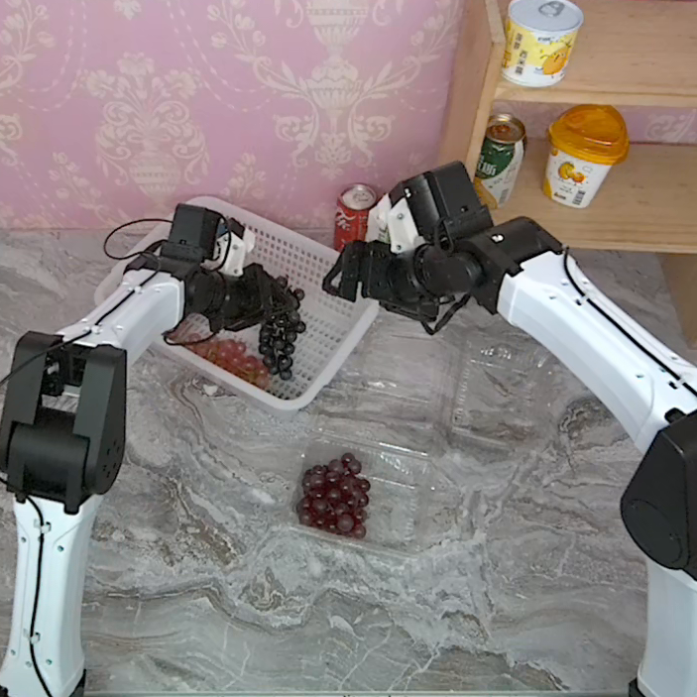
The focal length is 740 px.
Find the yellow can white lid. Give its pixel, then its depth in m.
(540, 33), 0.728 m
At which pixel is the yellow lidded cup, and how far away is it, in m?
(585, 141), 0.896 m
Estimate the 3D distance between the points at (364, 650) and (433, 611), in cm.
9.3
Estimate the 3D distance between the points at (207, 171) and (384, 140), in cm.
28.0
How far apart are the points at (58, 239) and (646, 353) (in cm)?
95.3
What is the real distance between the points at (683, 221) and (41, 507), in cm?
84.0
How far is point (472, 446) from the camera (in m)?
0.985
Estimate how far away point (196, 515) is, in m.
0.922
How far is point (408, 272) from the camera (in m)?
0.762
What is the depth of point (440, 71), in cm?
100.6
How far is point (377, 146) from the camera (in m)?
1.114
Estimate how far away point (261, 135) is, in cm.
110.7
